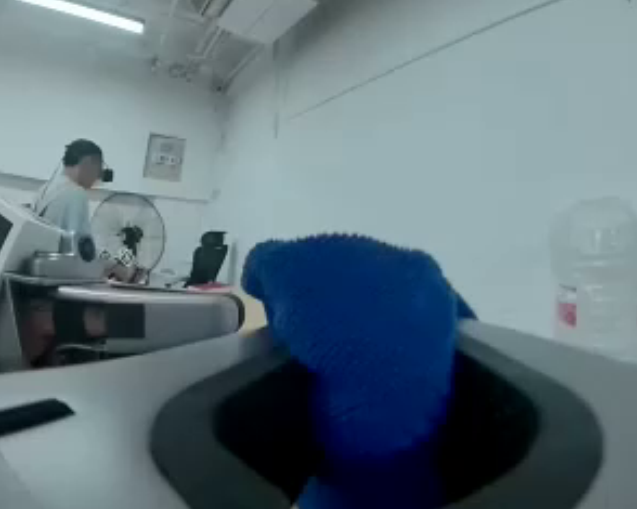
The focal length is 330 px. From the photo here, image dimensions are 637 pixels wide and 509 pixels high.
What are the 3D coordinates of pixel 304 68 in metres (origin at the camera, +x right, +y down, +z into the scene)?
(-0.152, -1.425, 2.278)

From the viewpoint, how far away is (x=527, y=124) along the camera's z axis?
91.4 cm

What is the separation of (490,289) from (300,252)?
119.6cm

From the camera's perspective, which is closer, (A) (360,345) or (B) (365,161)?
(A) (360,345)

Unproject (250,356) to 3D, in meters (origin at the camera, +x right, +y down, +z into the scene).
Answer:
(-0.017, 0.026, 0.087)

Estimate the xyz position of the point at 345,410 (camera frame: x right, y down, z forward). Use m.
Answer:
(0.006, 0.038, 0.080)

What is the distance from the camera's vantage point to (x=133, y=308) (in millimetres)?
166

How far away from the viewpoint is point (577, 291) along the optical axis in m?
0.646

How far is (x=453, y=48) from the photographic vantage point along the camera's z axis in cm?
112.8

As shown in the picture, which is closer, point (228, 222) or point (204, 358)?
point (204, 358)

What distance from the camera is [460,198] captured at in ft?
3.914

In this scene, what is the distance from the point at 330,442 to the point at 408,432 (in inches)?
0.77

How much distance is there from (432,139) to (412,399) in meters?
1.398

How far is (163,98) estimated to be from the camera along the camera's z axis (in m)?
3.654

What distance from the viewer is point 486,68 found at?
1016mm

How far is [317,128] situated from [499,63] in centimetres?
134.1

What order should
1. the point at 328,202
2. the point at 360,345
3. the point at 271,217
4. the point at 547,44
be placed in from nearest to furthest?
the point at 360,345 → the point at 547,44 → the point at 328,202 → the point at 271,217

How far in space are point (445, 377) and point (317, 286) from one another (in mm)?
40

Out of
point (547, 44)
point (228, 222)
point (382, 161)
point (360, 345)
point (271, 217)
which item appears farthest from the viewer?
point (228, 222)

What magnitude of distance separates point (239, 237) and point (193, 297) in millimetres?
3308

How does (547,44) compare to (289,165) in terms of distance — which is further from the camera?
(289,165)

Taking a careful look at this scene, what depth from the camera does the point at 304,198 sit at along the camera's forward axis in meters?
2.257

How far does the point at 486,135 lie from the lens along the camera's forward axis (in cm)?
106.0
